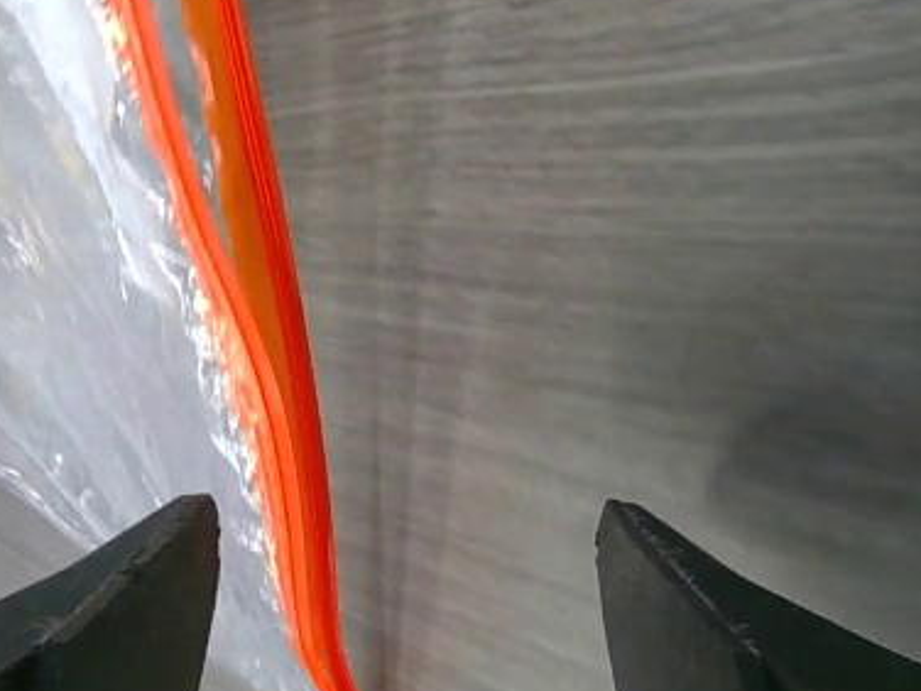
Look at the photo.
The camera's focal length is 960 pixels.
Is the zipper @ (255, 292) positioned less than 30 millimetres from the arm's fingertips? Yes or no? No.
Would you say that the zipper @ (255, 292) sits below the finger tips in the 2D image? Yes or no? No.
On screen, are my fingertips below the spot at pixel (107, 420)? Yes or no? Yes.
